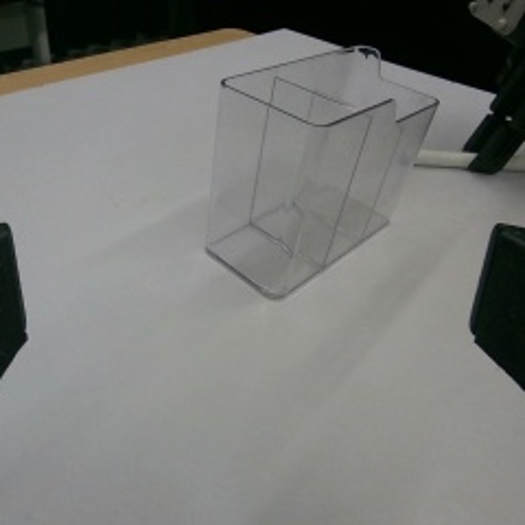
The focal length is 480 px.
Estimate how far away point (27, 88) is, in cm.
49.9
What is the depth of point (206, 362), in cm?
22.3
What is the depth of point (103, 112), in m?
0.429
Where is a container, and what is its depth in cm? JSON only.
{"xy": [322, 169], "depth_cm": 21.3}
